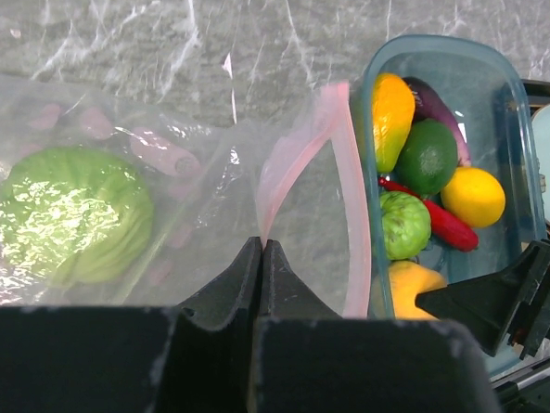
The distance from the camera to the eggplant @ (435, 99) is 416 millimeters.
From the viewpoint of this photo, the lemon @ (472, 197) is 419 millimeters away.
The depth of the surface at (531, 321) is 282 millimeters.
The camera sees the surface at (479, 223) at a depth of 434 millimeters.
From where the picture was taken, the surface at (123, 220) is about 301 millimeters away.
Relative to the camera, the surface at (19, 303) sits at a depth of 285 millimeters.
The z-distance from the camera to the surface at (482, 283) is 309 millimeters.
